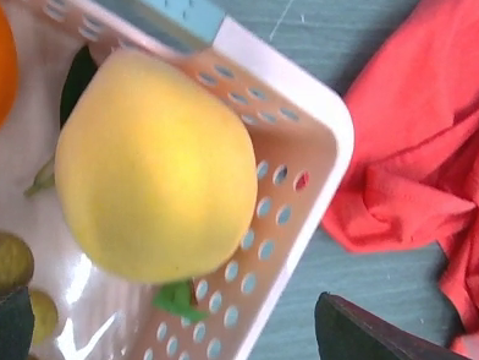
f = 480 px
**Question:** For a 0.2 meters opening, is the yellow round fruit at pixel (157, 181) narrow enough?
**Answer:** yes

